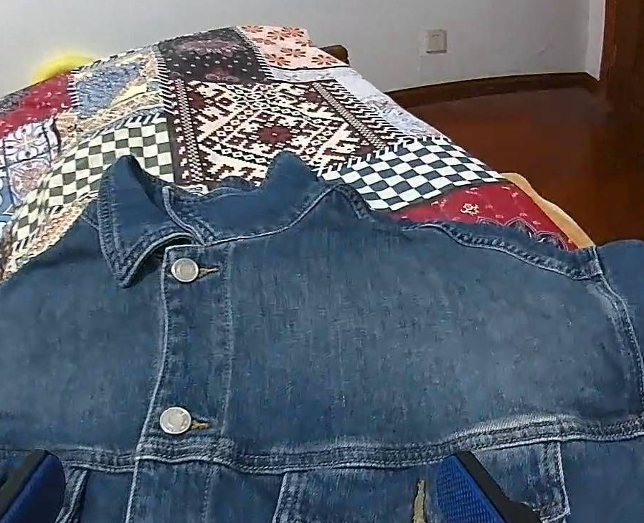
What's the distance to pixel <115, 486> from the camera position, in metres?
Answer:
0.186 metres.
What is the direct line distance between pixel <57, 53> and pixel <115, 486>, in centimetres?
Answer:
136.9 centimetres.
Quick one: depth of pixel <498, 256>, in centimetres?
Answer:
27.8 centimetres.
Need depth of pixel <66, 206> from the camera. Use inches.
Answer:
15.0 inches.
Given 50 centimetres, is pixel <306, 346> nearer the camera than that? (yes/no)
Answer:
Yes.
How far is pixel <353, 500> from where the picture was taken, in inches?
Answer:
7.1 inches.
